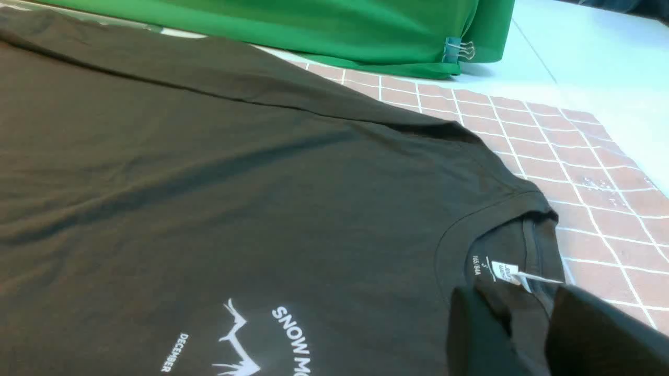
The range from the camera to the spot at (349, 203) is 38.6 cm.
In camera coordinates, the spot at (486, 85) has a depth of 62.8 cm.
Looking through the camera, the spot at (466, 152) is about 46.6 cm away.
